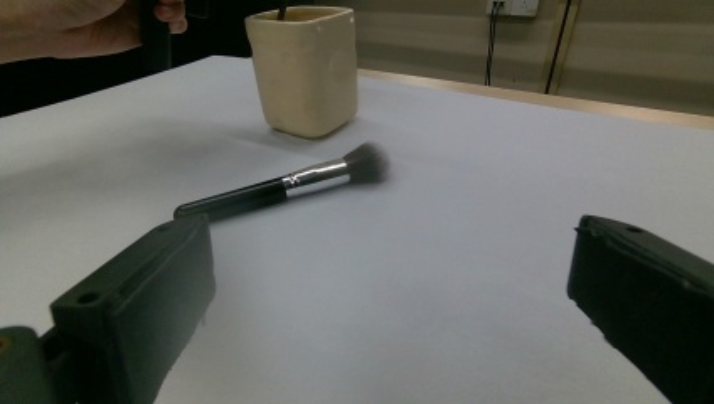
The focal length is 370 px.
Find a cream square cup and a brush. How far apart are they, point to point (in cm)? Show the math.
Cream square cup: pixel (303, 46), depth ~ 30.7 cm
Brush: pixel (361, 167), depth ~ 28.6 cm
Gap in the image plane ~ 11.5 cm
Depth gap = 30.7 - 28.6 = 2.1 cm
Distance = sqrt(gap in the image plane**2 + depth gap**2) = sqrt(11.5**2 + 2.1**2) = 11.7 cm
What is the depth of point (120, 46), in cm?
31.0
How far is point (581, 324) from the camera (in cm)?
17.9
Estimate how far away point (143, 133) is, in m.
0.401
